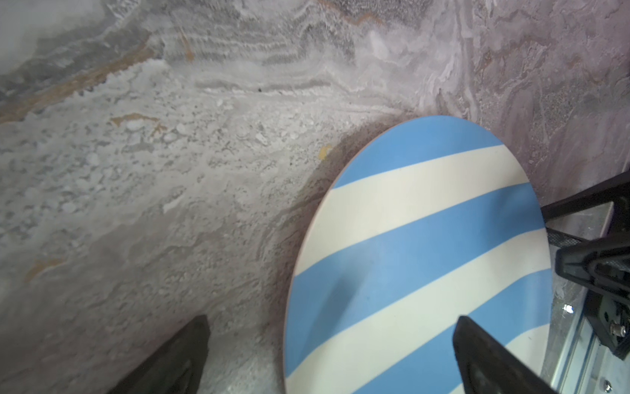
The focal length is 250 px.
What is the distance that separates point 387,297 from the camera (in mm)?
133

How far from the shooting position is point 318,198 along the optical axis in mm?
123

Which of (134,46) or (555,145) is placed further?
(555,145)

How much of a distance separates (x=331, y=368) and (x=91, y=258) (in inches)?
3.99

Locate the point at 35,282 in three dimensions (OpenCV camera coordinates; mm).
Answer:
(-87, 25, 86)

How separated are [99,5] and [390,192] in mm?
136

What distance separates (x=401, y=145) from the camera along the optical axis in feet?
0.432

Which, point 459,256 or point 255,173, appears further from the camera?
point 459,256

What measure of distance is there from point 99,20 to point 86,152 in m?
0.043

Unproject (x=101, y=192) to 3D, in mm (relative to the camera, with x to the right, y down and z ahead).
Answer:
(-73, -2, 92)

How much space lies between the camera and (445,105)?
0.156 metres

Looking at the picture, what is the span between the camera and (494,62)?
0.580 ft

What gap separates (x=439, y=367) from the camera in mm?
148

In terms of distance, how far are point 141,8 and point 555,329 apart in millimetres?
335

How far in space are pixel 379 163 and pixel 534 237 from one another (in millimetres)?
148

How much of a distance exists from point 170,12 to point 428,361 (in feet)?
0.660

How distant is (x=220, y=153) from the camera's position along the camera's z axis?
4.16 inches

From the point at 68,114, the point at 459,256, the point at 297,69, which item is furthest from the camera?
the point at 459,256

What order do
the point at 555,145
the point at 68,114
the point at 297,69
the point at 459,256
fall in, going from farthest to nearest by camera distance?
the point at 555,145
the point at 459,256
the point at 297,69
the point at 68,114

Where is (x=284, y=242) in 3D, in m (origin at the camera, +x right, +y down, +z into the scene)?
(-0.013, 0.019, 0.117)

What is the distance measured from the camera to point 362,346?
0.127 m

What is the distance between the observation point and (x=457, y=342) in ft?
0.307

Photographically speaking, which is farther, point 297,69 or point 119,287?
point 297,69
